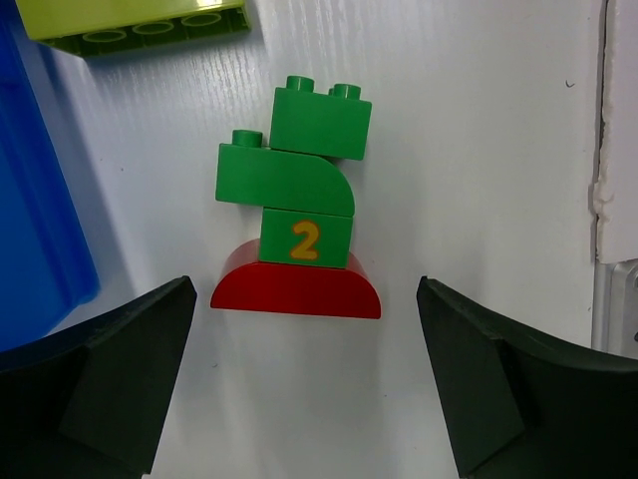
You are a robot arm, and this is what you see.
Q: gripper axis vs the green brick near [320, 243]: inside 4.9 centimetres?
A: yes
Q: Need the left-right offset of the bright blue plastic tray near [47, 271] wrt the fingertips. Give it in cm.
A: 8.8 centimetres to the left
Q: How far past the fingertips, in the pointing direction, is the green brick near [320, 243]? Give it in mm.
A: 6 millimetres
